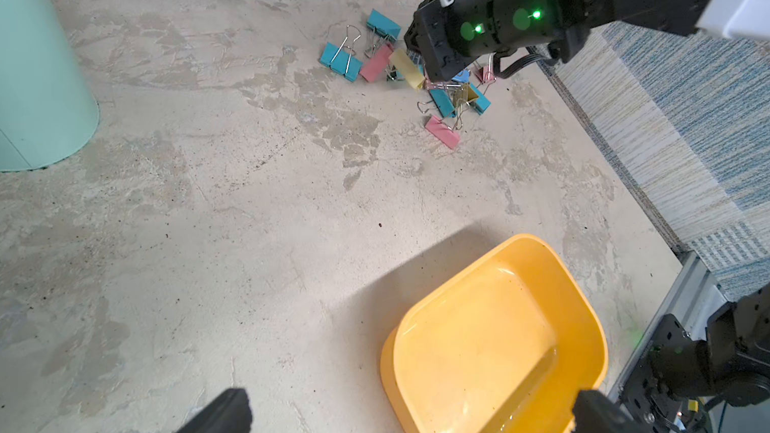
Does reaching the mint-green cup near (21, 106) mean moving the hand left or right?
Left for the mint-green cup near (21, 106).
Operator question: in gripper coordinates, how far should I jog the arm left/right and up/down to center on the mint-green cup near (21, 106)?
You'd move 26.6 centimetres left and 4.4 centimetres up.
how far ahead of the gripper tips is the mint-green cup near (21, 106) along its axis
Something like 17.3 centimetres.
